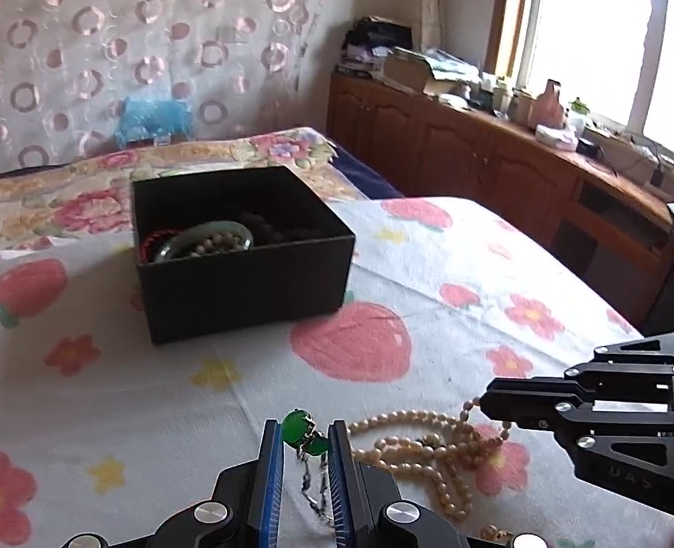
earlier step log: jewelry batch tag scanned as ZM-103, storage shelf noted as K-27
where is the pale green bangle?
in the black open box
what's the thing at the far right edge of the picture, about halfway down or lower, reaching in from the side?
it's a black mechanical gripper arm with silver screws.
What's the distance to the point at (485, 233) from the camera position? Measure in cm. A rough figure will do.
42
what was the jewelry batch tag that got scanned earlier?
the jewelry batch tag was ZM-103.
Is the point at (65, 44) further back in the scene than the point at (195, 119)?
no
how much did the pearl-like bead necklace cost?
can't tell from the photo
Determine whether the wooden cabinet at (501, 156) is positioned at a distance of less than 300 cm from the camera.
yes
